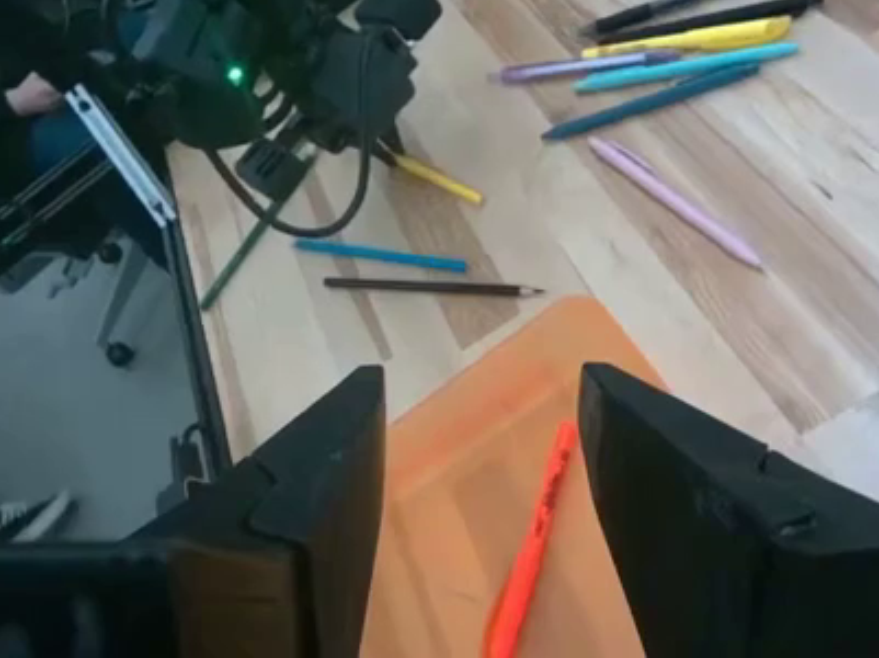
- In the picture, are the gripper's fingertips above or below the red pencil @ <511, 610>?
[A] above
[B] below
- [A]
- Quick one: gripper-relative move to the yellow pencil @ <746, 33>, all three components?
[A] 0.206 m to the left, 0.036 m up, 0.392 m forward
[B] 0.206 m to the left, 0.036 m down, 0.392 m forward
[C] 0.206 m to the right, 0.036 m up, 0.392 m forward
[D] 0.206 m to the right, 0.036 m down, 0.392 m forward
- [C]
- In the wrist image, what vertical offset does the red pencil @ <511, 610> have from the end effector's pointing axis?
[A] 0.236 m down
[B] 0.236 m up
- [A]
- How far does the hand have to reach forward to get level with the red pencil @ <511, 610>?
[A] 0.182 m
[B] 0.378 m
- [A]
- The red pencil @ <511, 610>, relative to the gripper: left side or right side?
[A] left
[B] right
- [B]
